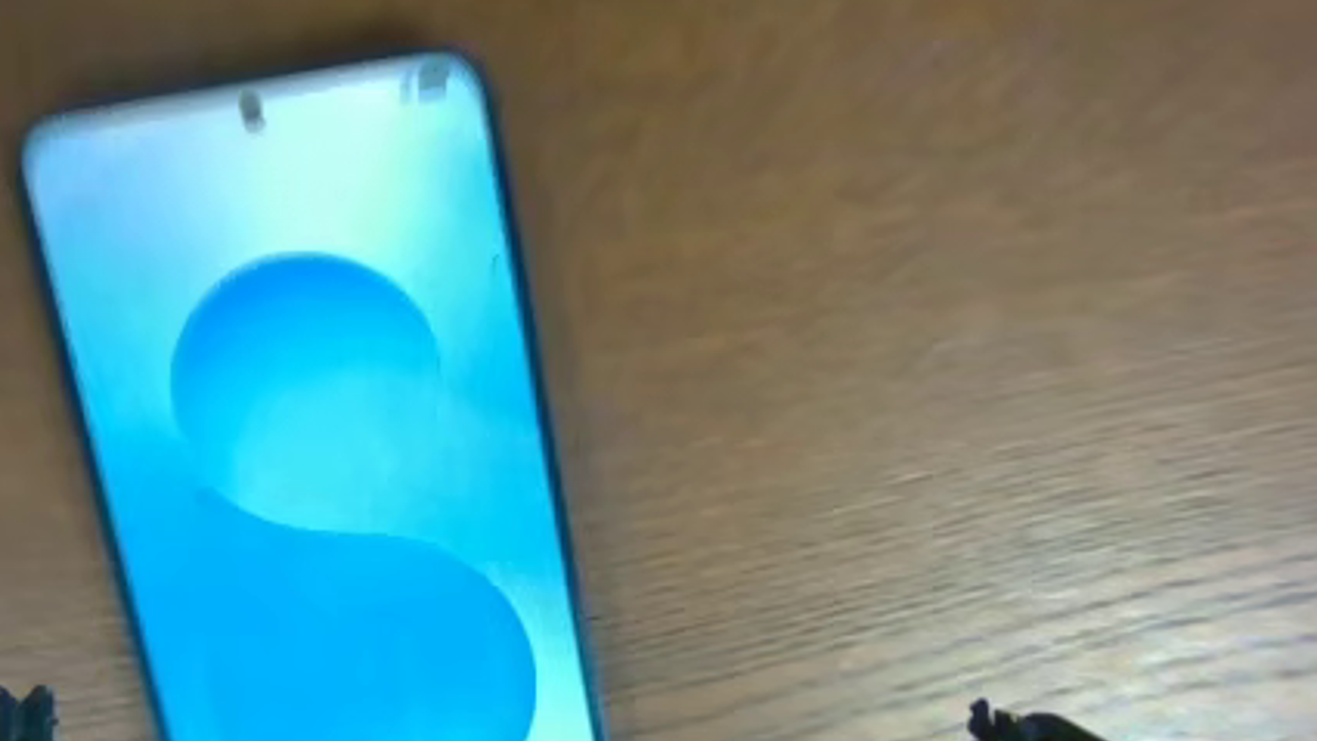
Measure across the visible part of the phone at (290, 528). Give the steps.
True span ≈ 7.5 cm
Opposite edges: (118, 561), (557, 479)
Span in pixels = sqrt((557 - 118)^2 + (561 - 479)^2) = 447 px
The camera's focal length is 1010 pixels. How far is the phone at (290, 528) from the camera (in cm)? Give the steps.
Depth = focal length * true span / span in pixels = 1010 * 7.5 / 447 = 16.9 cm
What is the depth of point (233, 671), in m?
0.173
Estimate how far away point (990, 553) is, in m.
0.197
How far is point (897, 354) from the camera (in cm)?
18.9
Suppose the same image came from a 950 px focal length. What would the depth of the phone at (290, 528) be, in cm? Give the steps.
Depth = focal length * true span / span in pixels = 950 * 7.5 / 447 = 15.9 cm
